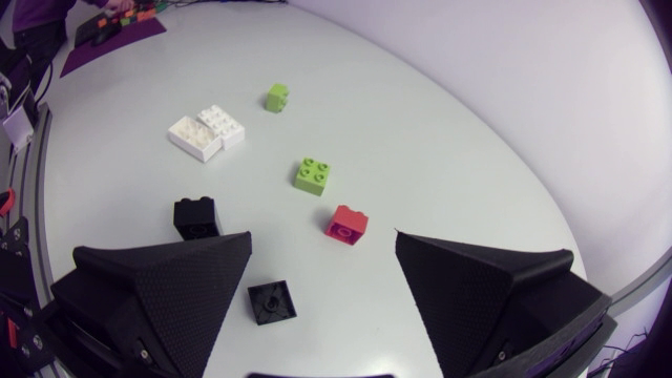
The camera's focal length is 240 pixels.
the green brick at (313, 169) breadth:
31 mm
